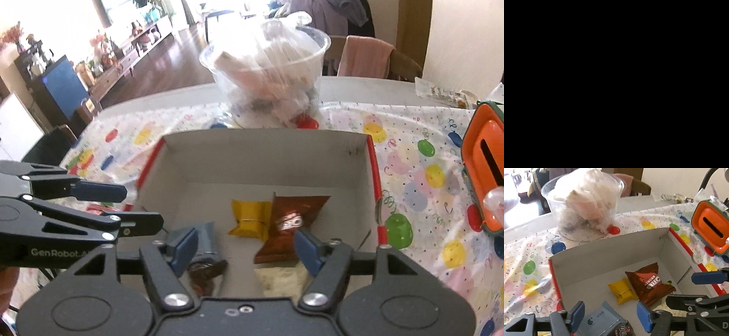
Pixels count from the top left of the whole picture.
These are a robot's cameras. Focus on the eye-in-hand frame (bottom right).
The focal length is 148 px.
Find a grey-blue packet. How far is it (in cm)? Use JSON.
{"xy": [601, 321], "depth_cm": 27.6}
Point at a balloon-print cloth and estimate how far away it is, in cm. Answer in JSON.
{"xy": [504, 276], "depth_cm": 33.5}
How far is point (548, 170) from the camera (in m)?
1.305
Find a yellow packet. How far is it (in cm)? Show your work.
Location: (623, 293)
Edges: (617, 281), (628, 301)
Apparent size = sqrt((628 - 617)^2 + (301 - 281)^2) = 23 px
Physical size: about 5.0 cm
Distance from the camera = focal length * physical size / apparent size = 148 * 5.0 / 23 = 32.2 cm
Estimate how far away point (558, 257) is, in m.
0.260
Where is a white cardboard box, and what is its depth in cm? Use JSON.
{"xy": [612, 248], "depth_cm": 30.9}
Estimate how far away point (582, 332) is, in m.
0.268
